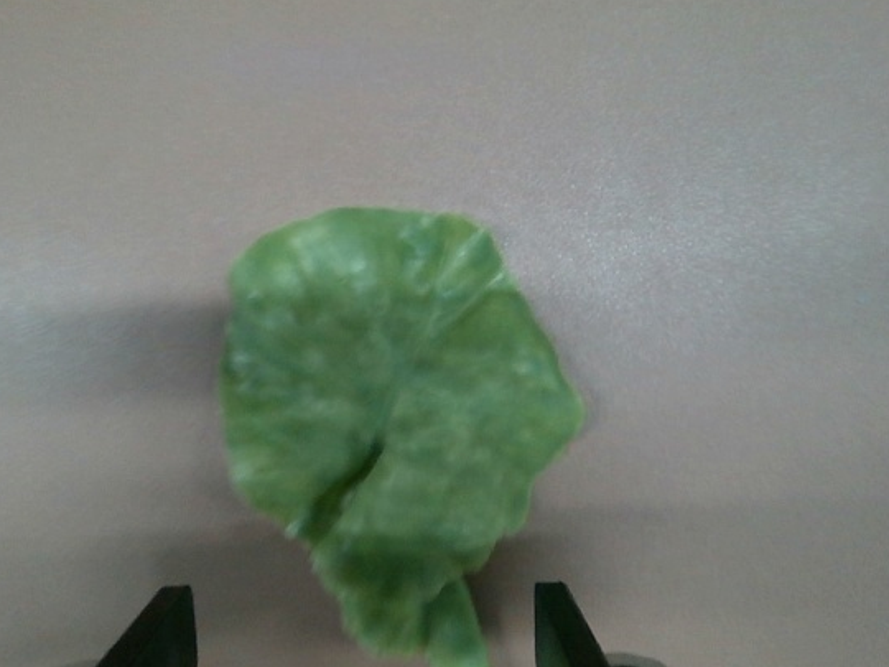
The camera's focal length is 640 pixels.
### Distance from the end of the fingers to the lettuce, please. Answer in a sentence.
The distance from the fingertips to the lettuce is 4.3 centimetres.

